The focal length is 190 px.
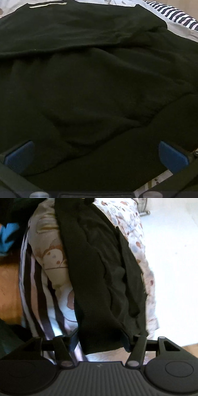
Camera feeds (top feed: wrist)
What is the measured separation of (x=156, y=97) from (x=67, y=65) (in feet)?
0.511

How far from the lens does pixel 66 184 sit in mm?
190

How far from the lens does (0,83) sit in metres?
0.292

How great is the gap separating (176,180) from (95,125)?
0.587 ft

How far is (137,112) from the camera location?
26.4 centimetres

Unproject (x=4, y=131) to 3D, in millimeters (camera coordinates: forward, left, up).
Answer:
(224, 120, -42)

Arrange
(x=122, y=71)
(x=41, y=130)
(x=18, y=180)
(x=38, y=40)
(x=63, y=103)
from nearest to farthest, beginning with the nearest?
(x=18, y=180) < (x=41, y=130) < (x=63, y=103) < (x=122, y=71) < (x=38, y=40)

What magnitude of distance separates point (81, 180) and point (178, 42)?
1.102ft

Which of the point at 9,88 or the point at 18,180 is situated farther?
the point at 9,88

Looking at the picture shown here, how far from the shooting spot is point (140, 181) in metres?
0.196

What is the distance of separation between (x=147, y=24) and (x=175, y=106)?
30.3 centimetres

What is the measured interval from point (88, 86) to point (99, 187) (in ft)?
0.495

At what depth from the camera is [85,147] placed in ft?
0.736

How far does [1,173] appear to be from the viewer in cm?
7.2

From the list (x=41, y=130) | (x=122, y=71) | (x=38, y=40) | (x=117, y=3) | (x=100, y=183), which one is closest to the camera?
(x=100, y=183)

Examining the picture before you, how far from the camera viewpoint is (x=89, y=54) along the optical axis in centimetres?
34.6

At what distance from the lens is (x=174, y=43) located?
0.383m

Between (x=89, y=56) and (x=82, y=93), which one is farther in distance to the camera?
(x=89, y=56)

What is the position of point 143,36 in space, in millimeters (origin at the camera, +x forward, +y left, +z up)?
(416, -103, 141)

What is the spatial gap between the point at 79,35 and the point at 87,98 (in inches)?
7.66

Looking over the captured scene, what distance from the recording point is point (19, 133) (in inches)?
8.93

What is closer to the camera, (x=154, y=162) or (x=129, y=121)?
(x=154, y=162)

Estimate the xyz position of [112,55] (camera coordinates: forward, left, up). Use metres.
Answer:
(0.343, -0.024, 0.078)
